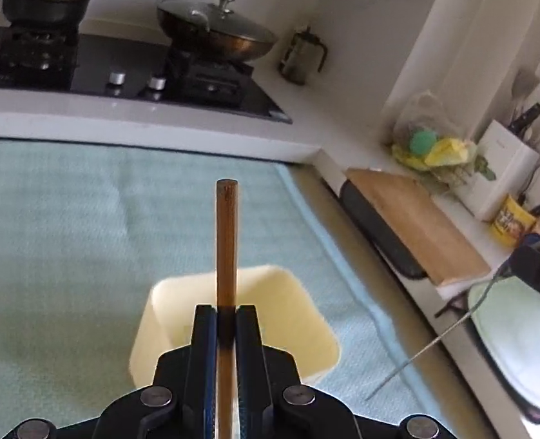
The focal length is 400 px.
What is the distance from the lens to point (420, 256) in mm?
672

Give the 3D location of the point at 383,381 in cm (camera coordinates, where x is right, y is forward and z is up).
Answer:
(16.5, 51.8, -22.8)

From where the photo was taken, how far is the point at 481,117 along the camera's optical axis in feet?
3.141

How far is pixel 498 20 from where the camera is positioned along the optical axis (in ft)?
2.849

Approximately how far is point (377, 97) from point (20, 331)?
1.005m

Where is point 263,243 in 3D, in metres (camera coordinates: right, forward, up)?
(-0.011, 0.649, -0.040)

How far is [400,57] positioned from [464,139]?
275 millimetres

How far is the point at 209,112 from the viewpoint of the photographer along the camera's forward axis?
0.822 m

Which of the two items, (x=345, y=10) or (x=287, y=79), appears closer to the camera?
(x=345, y=10)

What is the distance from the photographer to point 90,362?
372mm

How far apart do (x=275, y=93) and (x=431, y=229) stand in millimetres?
592

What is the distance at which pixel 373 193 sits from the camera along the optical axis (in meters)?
0.783

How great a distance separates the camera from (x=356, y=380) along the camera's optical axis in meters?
0.502

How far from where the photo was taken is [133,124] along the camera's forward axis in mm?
671

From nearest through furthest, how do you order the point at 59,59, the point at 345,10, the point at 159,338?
the point at 159,338, the point at 59,59, the point at 345,10

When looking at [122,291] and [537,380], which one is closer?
[122,291]

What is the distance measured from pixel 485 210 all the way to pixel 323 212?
50.9cm

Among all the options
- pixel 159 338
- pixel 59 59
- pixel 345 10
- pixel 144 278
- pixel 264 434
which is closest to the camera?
pixel 264 434

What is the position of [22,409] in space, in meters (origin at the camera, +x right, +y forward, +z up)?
(-0.232, 0.297, -0.186)

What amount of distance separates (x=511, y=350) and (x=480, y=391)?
0.095m

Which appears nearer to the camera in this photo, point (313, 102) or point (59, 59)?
point (59, 59)

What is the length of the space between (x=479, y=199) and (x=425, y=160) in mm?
195

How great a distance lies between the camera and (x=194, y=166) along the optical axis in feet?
2.419
